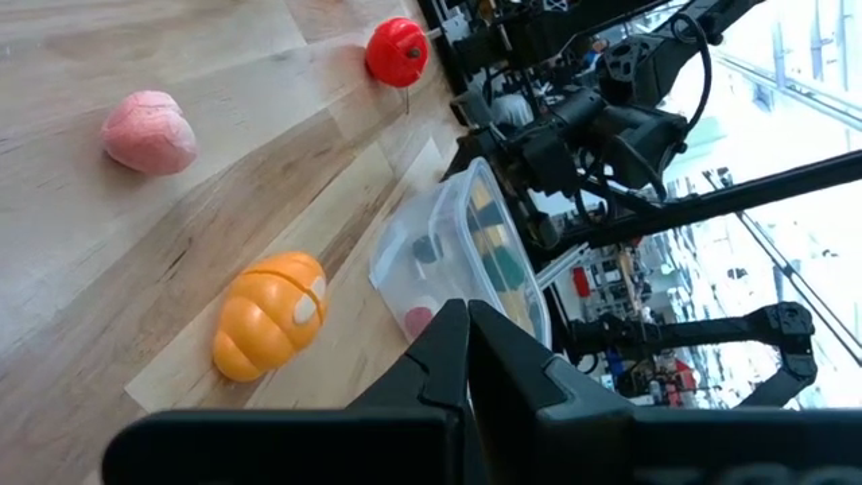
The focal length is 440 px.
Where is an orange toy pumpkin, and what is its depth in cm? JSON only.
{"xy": [274, 310], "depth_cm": 18.8}
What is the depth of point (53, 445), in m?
0.130
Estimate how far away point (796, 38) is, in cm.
313.8
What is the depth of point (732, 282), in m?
3.767
